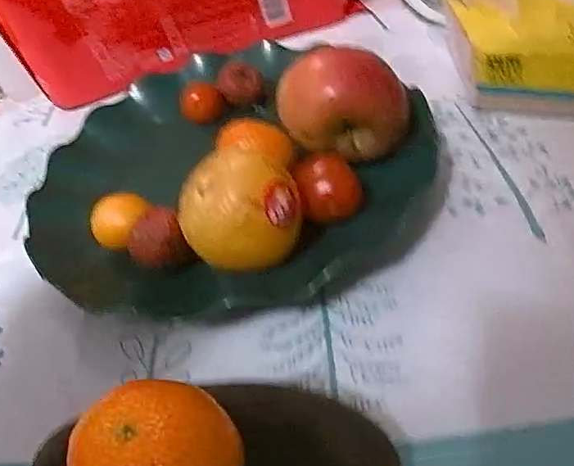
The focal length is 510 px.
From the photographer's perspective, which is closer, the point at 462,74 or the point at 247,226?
the point at 247,226

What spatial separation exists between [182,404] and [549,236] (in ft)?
0.664

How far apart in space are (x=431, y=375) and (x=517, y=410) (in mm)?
39

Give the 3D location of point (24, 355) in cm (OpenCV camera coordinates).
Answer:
(-13.6, 6.1, 23.0)

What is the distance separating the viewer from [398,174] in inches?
9.79

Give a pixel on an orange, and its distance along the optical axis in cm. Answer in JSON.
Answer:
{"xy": [157, 464], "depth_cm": 9.5}

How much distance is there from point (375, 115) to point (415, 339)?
107 millimetres

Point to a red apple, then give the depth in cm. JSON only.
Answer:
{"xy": [341, 100], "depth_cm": 23.7}

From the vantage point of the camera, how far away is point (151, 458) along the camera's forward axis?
96 mm

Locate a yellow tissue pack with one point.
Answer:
[562,59]

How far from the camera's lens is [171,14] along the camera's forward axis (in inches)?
14.68

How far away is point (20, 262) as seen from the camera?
0.285 meters

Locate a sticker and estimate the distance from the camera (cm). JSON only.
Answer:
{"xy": [282, 203], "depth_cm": 20.9}

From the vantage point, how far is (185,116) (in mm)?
331

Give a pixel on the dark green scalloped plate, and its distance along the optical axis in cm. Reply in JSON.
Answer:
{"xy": [371, 230], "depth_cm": 22.3}

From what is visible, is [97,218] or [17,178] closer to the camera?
[97,218]

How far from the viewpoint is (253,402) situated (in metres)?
0.160

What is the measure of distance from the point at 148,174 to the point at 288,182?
127 mm

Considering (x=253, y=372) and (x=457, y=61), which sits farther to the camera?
(x=457, y=61)

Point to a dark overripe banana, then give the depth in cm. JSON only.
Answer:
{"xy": [333, 444], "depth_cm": 15.1}

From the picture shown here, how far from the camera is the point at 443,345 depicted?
197mm

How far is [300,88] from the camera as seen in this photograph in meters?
0.248

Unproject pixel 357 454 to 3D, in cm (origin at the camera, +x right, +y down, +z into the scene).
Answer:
(2.5, 6.9, 14.9)
